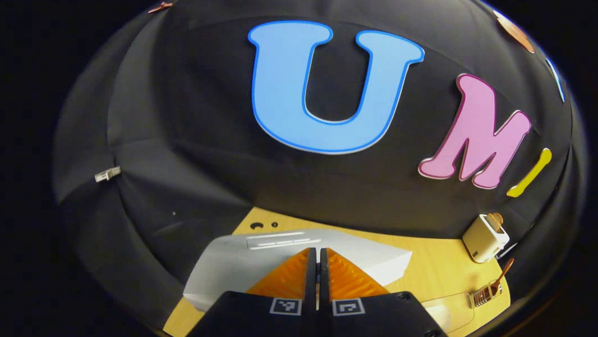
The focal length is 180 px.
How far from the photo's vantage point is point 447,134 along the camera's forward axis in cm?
28.2

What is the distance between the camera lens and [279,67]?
288 millimetres

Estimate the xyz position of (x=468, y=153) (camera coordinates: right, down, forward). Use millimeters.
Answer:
(404, -44, 284)

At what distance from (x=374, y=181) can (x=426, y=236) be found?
1.338 ft

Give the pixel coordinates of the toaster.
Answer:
(484, 238)

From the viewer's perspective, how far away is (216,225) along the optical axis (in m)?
0.63

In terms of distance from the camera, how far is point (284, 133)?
0.36m

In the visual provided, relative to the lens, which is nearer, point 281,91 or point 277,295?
point 277,295

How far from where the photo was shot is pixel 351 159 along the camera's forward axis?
376 mm

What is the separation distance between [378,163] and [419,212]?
0.26m

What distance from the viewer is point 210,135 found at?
0.42 meters

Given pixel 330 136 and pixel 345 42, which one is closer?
pixel 345 42

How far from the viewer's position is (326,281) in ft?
0.29

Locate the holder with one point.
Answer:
[487, 293]

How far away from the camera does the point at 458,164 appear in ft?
1.03

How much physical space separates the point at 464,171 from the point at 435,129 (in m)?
0.18

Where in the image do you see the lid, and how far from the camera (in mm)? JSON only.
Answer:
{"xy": [252, 261], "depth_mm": 152}

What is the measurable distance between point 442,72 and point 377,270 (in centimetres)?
39.0

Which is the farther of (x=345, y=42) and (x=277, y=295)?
(x=345, y=42)

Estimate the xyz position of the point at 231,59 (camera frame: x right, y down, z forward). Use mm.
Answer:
(-147, -254, 290)

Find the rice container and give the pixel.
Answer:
(448, 312)
